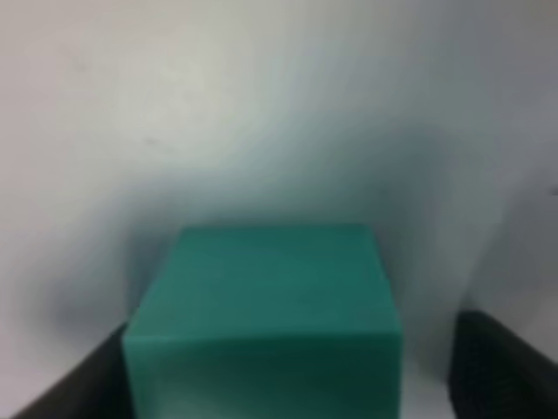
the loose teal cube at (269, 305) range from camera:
90 mm
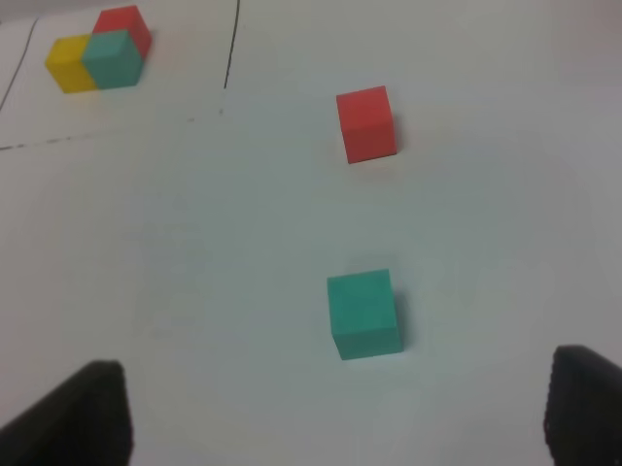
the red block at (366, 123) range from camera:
446 mm
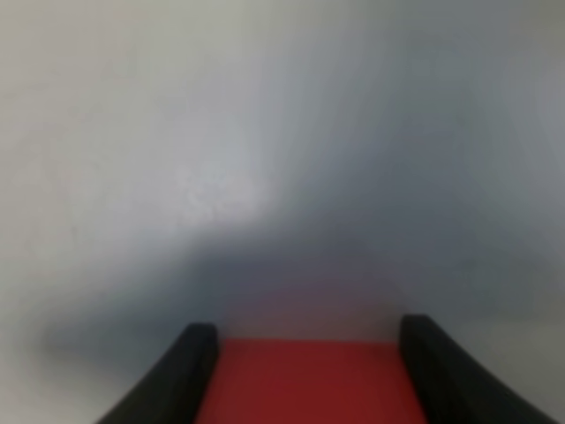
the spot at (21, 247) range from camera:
115 mm
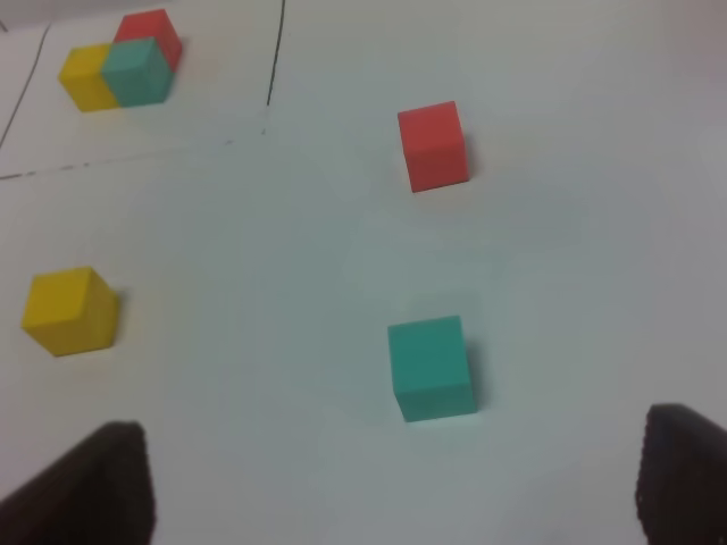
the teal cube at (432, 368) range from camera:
349 mm
